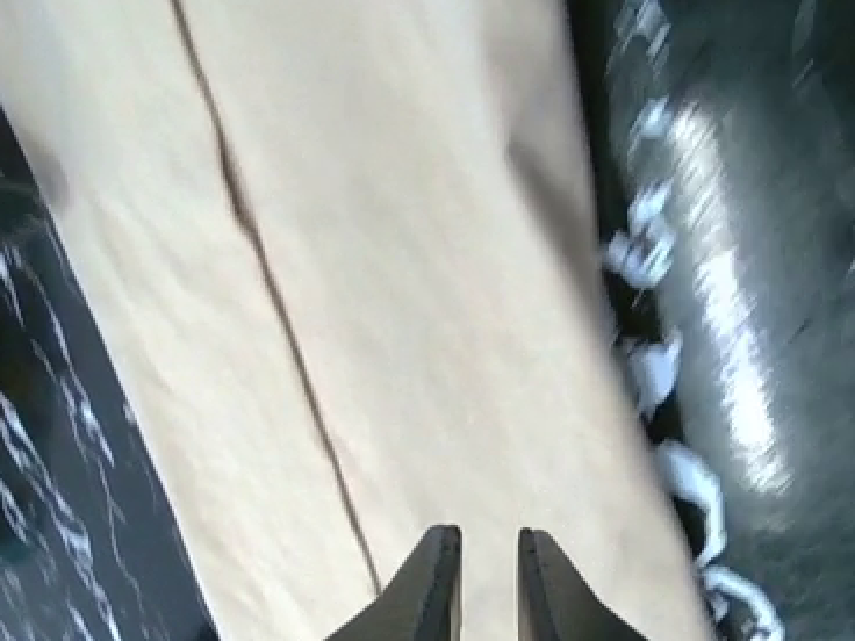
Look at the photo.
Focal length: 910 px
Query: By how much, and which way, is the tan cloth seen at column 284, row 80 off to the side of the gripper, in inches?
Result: 2.1 in to the left
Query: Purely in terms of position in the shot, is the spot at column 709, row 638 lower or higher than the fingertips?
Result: lower
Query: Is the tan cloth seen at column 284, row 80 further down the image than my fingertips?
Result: no
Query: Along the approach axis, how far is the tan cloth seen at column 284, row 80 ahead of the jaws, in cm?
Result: 14.4 cm
